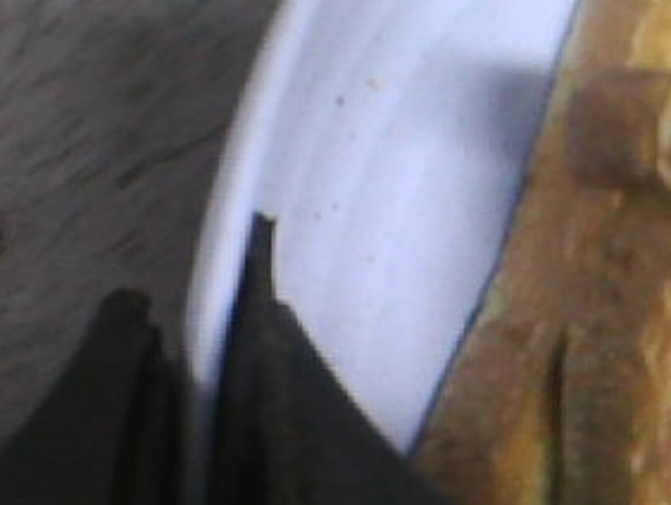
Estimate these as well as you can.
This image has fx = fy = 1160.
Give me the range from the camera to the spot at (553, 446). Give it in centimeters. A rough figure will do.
It's 16 centimeters away.
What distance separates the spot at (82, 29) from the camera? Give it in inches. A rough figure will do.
It's roughly 7 inches from the lens.
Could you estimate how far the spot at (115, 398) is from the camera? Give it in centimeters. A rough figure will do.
The camera is 10 centimeters from the spot at (115, 398).
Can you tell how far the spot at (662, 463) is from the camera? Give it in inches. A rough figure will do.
It's 6 inches away.
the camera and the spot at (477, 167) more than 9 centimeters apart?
yes
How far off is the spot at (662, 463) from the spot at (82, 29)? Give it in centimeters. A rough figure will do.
It's about 10 centimeters.
